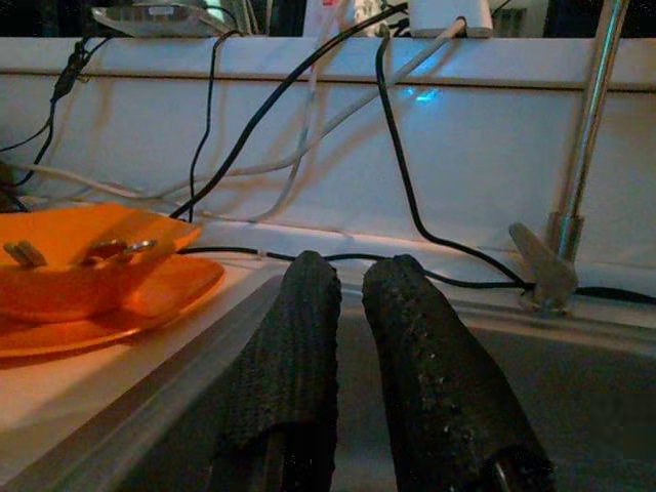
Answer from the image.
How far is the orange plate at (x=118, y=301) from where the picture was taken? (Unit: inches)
Approximately 12.1 inches
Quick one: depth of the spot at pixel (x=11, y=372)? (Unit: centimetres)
Approximately 24.1 centimetres
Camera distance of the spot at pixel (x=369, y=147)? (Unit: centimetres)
Approximately 42.1 centimetres
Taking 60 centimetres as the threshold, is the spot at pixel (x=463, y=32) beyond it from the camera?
No
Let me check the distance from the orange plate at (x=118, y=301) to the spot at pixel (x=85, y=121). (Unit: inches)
Approximately 12.4 inches
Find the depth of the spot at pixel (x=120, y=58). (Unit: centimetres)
Approximately 47.0 centimetres
